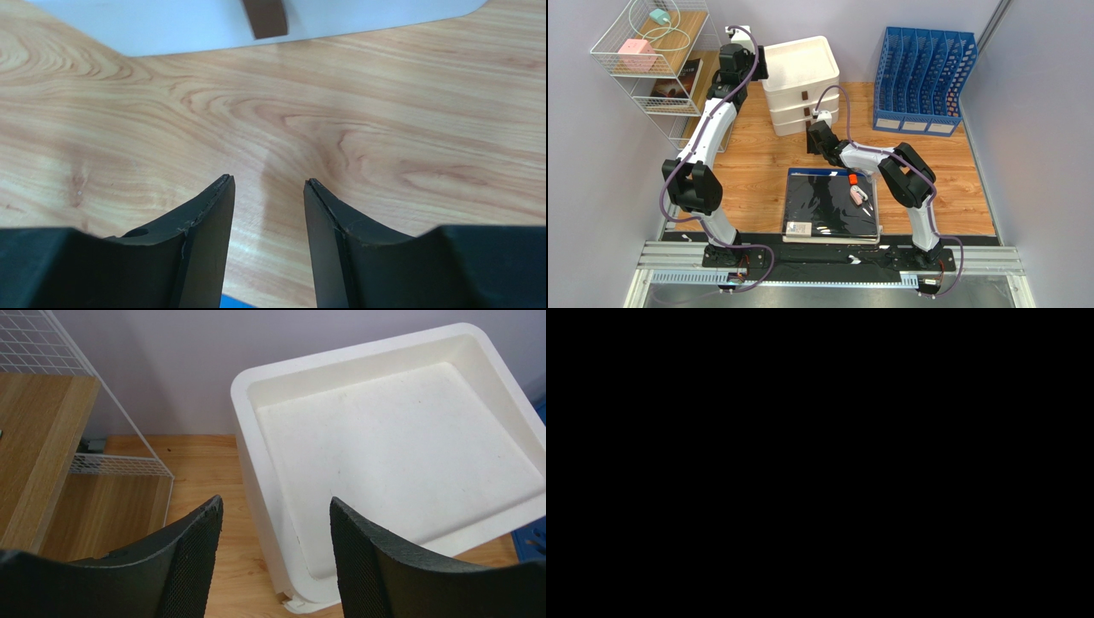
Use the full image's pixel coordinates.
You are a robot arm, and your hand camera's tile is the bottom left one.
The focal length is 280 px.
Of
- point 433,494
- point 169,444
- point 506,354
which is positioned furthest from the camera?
point 169,444

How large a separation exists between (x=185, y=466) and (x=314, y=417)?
31.1 centimetres

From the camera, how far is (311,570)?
215 millimetres

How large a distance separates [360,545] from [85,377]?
0.962 feet

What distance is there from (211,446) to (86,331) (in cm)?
25.4

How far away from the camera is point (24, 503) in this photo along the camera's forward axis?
210 mm

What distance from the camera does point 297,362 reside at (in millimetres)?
254

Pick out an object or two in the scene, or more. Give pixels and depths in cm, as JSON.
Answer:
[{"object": "drawers", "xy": [398, 438], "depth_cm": 26.5}]

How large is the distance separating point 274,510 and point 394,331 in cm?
28.8

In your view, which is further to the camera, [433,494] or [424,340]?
[424,340]

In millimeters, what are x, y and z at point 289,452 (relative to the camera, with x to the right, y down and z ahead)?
(11, -14, 256)

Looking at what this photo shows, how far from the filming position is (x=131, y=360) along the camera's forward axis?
1.184ft

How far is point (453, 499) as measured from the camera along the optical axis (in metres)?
0.24

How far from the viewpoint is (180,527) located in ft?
0.32

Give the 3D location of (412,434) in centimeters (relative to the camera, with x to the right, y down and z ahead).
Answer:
(13.0, -3.1, 26.7)

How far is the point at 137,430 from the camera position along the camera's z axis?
0.34 m

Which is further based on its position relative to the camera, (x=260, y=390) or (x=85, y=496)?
(x=85, y=496)

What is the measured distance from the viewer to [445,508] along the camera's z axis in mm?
239
